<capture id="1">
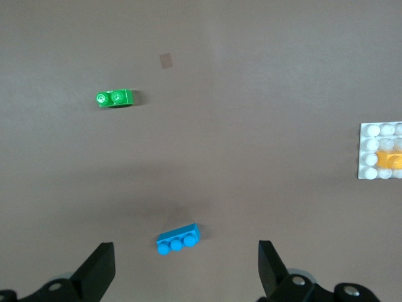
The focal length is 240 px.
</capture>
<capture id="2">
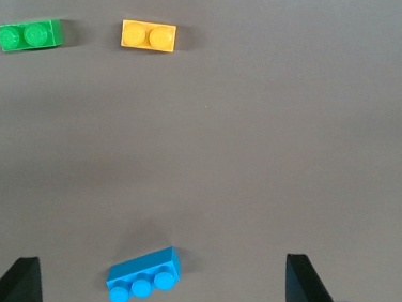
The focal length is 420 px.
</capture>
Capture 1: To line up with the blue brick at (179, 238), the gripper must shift left.
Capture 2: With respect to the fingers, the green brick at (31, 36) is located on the left.
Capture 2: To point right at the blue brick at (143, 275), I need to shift 0.054 meters to the left and 0.195 meters down.
